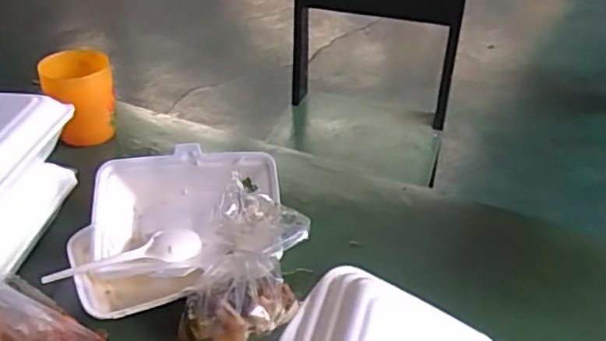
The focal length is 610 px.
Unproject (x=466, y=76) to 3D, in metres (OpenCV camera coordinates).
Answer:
(0.590, -0.339, 2.217)

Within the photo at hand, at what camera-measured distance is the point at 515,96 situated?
2055mm

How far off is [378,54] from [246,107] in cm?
66.2

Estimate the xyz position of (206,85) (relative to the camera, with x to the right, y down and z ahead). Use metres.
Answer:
(-0.352, -0.310, 2.225)

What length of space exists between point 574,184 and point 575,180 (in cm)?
1.1

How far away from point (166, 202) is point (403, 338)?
35.8 cm

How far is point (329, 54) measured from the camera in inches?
97.71

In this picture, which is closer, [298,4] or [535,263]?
[535,263]

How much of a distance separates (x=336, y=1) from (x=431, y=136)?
1.057ft

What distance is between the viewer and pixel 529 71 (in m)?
2.151

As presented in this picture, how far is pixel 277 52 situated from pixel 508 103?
912mm

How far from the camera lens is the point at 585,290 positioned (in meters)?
0.568

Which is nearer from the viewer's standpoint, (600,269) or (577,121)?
(600,269)

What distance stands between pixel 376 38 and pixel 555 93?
77.3cm

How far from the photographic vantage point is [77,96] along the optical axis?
713 millimetres

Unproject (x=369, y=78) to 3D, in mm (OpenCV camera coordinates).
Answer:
(248, -343, 2279)

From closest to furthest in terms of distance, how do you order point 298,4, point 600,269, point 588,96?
1. point 600,269
2. point 298,4
3. point 588,96

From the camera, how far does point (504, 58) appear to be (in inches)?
97.26

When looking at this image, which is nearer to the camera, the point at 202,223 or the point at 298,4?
the point at 202,223

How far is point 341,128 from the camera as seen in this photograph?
1244 millimetres

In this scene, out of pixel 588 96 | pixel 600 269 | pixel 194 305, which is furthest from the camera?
pixel 588 96

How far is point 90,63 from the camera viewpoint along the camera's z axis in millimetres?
758

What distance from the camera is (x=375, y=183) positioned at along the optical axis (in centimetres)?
72.2
